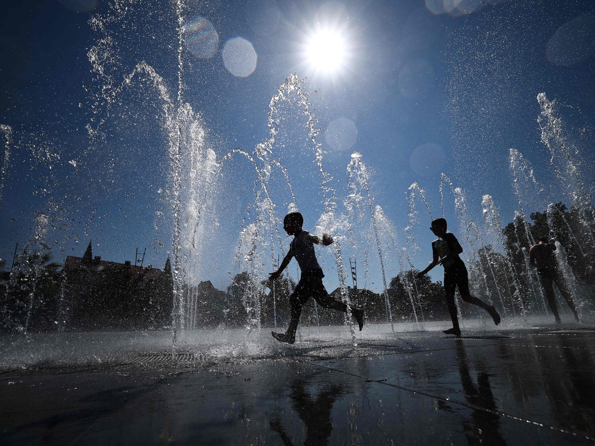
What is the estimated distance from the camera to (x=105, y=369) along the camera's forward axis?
7.51 ft

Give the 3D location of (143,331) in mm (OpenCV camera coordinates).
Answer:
(-9427, 6669, 18405)

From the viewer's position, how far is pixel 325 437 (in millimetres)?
858

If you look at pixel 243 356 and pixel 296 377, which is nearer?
pixel 296 377

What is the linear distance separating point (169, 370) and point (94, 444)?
1428 mm

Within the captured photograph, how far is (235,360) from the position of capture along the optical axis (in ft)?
8.71

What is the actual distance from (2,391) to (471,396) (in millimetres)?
2275

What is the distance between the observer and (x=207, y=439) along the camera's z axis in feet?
2.84

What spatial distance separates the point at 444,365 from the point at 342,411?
116 centimetres

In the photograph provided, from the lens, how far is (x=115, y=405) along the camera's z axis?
4.15 feet

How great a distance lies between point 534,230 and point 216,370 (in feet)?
120

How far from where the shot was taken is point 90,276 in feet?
115

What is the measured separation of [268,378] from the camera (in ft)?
5.80

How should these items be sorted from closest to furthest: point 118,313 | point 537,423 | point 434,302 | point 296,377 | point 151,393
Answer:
point 537,423 → point 151,393 → point 296,377 → point 118,313 → point 434,302

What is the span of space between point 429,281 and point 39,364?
50924 millimetres

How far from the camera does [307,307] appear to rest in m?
33.5

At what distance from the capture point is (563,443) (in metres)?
0.72

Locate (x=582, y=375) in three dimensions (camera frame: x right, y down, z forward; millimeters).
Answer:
(1357, 730, 1420)

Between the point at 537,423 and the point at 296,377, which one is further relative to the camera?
the point at 296,377

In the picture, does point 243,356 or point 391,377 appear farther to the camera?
point 243,356

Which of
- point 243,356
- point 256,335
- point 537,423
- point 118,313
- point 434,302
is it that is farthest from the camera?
point 434,302

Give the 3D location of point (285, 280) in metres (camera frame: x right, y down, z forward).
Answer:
(-1.29, 6.42, 33.13)

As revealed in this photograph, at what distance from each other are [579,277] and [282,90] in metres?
11.1
